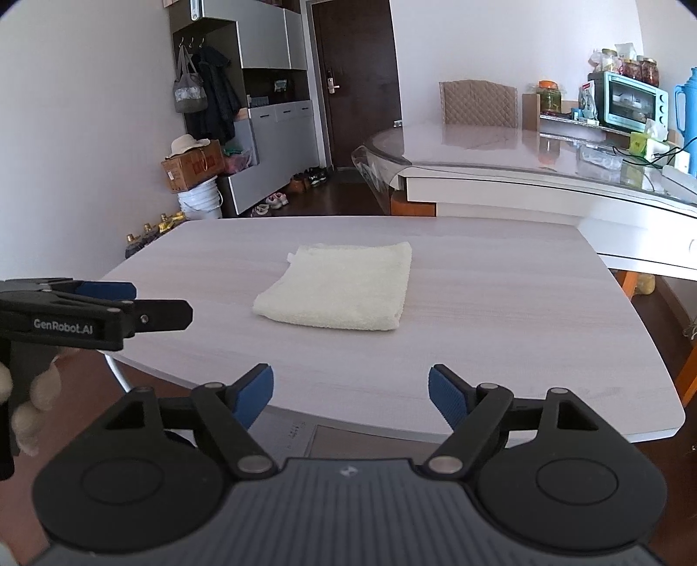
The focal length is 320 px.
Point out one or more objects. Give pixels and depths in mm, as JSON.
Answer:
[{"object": "cardboard box", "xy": [191, 167], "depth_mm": 1829}]

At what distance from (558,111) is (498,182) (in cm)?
147.6

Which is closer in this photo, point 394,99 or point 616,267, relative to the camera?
point 616,267

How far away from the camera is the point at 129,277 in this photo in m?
0.452

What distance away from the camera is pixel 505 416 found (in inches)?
3.07

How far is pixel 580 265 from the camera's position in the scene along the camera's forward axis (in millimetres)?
334

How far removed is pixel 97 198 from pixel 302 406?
198.6cm

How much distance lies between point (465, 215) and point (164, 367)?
47.3cm

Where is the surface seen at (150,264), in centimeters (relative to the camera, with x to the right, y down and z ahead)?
(-34.3, -5.2, 48.1)

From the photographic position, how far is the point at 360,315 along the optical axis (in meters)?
0.295

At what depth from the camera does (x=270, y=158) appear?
2576 millimetres

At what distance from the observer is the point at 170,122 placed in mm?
1824

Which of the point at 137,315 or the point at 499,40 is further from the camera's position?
the point at 499,40

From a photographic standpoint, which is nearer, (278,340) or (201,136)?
(278,340)

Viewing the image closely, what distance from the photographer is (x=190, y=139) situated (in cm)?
185.0

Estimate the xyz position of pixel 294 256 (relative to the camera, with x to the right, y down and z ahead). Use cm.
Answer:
(-6.9, -4.9, 40.9)

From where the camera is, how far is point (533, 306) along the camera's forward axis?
0.931 ft

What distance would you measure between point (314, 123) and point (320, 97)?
0.311 meters
